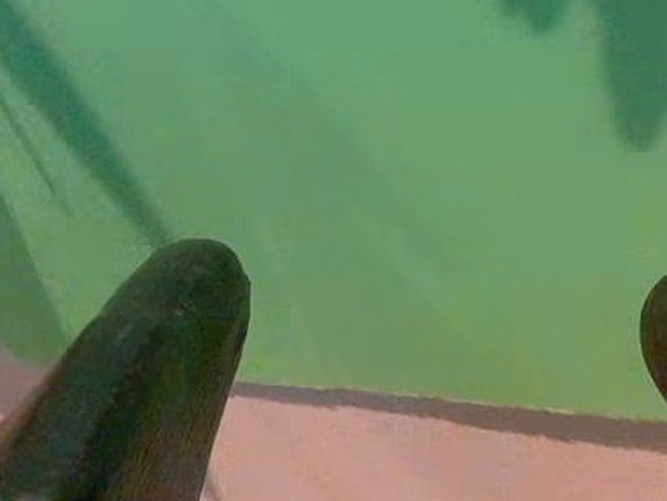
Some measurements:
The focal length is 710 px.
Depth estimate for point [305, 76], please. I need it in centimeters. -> 17.7 centimeters
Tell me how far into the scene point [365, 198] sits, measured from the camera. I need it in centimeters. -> 19.7 centimeters
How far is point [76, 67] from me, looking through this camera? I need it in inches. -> 7.8 inches
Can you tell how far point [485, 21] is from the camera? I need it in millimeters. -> 153 millimeters
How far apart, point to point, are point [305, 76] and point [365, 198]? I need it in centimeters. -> 3.9 centimeters
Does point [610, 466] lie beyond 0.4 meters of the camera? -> No
